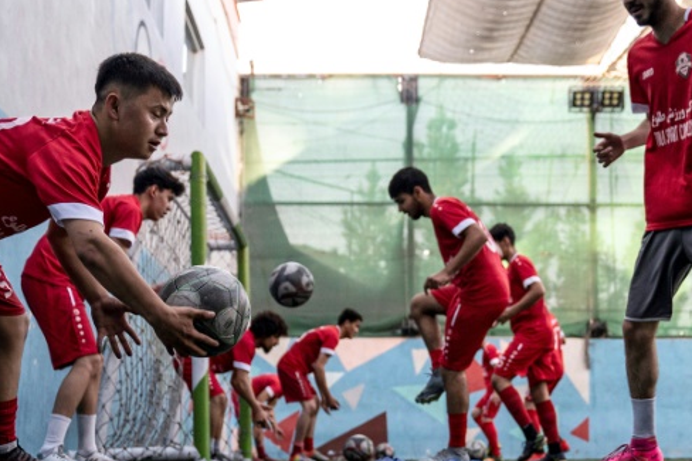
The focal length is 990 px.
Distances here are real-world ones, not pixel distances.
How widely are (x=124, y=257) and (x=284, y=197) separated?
9.63 metres

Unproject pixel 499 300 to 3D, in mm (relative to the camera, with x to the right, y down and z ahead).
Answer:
(769, 348, 4956)

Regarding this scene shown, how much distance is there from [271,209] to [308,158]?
78cm

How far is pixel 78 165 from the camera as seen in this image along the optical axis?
7.89 feet

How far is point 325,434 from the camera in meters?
10.8

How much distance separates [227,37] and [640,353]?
31.1 ft

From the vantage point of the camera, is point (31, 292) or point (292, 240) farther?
point (292, 240)

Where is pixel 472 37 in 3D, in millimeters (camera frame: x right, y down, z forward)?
(1462, -2221, 11530)

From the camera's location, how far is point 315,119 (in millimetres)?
12091

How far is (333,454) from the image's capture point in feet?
34.4

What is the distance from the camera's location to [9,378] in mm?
2949

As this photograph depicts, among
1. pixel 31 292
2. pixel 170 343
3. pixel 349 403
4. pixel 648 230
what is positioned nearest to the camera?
pixel 170 343

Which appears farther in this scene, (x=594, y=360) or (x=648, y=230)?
(x=594, y=360)

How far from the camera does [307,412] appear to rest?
8.70 meters

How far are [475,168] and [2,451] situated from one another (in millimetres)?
9408

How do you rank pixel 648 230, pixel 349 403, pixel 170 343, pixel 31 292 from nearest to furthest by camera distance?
pixel 170 343
pixel 648 230
pixel 31 292
pixel 349 403

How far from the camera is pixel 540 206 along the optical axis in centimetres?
1187

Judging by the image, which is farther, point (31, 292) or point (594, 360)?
point (594, 360)

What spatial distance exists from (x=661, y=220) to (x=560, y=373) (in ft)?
13.4

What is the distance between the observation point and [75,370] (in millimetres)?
4278

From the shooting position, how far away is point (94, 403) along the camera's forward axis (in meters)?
4.67

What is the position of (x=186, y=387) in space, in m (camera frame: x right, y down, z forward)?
(-1.32, 1.30, 8.13)

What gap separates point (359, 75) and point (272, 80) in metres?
1.10
